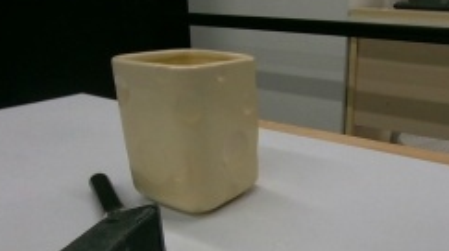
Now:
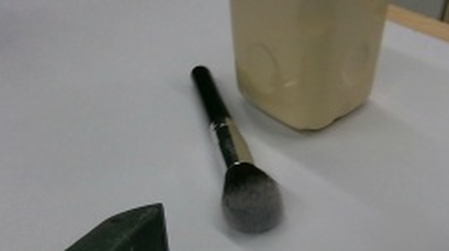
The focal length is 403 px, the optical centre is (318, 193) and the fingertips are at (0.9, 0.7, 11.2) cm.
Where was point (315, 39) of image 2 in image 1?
[192, 130]
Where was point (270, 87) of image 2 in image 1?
[161, 178]
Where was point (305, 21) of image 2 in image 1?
[181, 115]
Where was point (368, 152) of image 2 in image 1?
[258, 223]
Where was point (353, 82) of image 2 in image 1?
[236, 165]
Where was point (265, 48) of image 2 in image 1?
[151, 143]
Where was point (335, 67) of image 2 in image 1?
[215, 152]
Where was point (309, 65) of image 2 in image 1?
[191, 150]
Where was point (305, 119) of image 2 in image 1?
[196, 201]
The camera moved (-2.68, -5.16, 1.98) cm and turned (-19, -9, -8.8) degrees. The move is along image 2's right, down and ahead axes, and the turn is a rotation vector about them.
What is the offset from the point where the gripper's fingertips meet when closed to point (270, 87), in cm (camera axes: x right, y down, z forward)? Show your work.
In image 1: (161, 178)
Lens distortion: small
Corrected for the turn = (161, 178) rotated by (19, 9, 8.8) degrees = (236, 21)
Disparity in y = 21 - 87 = -66 px
Pixels from centre = 21 - 193 = -172 px
Depth = (focal length · move down - pixels from centre · move ahead) / disparity = (403 · (-5.16) - (-172) · 1.98) / (-66) = (-2079.48 - (-340.56)) / (-66) = -1738.92 / (-66) = 26.3 cm
Right of the camera = (x - centre x) · depth / focal length = (270 - 318) · 26.3 / 403 = -3.1 cm
Down from the camera = (y - centre y) · depth / focal length = (87 - 193) · 26.3 / 403 = -6.9 cm
Offset = (right, down, depth) - fingertips = (-3.1, -6.9, 26.3) - (0.9, 0.7, 11.2) = (-4.0, -7.6, 15.1) cm
If I closed now, would that point be between the fingertips? no
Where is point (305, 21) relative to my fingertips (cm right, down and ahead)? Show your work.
In image 1: (181, 115)
Lens distortion: small
Corrected for the turn = (181, 115) rotated by (19, 9, 8.8) degrees = (261, -51)
Disparity in y = -51 - 21 = -72 px
Pixels from centre = -51 - 193 = -244 px
Depth = (focal length · move down - pixels from centre · move ahead) / disparity = (403 · (-5.16) - (-244) · 1.98) / (-72) = (-2079.48 - (-483.12)) / (-72) = -1596.36 / (-72) = 22.2 cm
Right of the camera = (x - centre x) · depth / focal length = (305 - 318) · 22.2 / 403 = -0.7 cm
Down from the camera = (y - centre y) · depth / focal length = (21 - 193) · 22.2 / 403 = -9.5 cm
Offset = (right, down, depth) - fingertips = (-0.7, -9.5, 22.2) - (0.9, 0.7, 11.2) = (-1.6, -10.2, 11.0) cm
If I closed now, would that point be between the fingertips? no
